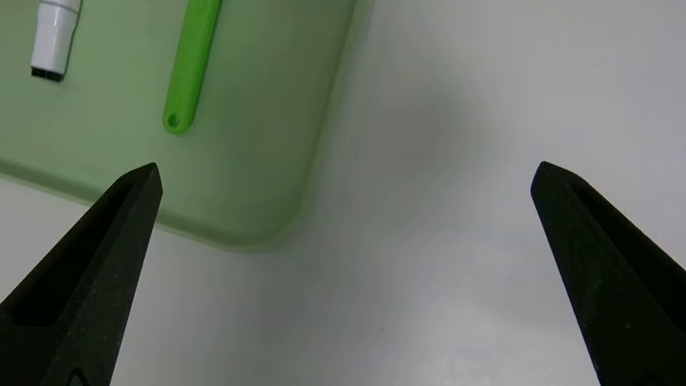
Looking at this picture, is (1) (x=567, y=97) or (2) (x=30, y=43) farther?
(2) (x=30, y=43)

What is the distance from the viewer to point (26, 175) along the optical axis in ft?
0.809

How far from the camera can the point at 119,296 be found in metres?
0.090

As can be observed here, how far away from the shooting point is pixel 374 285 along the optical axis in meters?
0.231

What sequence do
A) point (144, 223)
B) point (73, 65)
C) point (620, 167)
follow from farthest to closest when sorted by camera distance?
point (73, 65) → point (620, 167) → point (144, 223)

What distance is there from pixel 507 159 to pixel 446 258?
0.052 m

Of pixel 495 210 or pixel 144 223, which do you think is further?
pixel 495 210

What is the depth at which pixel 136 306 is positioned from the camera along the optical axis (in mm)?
244

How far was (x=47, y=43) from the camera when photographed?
0.749 feet

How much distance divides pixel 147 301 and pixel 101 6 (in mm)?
153

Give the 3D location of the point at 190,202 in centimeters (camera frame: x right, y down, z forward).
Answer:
(-7.6, 0.5, 23.8)

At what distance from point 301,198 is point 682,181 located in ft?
0.538

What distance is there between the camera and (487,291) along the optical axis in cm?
22.6

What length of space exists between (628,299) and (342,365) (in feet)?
0.555

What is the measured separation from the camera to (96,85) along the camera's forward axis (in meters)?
0.241

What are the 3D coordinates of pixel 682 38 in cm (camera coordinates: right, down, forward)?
(14.1, -6.4, 21.5)

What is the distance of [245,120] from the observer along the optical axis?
0.233 meters

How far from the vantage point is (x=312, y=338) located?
0.235 m

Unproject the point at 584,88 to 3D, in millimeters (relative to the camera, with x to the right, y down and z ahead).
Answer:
(104, -45, 219)

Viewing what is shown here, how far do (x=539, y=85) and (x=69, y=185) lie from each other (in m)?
0.235

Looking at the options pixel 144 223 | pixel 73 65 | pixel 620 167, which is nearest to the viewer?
pixel 144 223

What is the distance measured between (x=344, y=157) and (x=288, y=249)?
5.2 cm
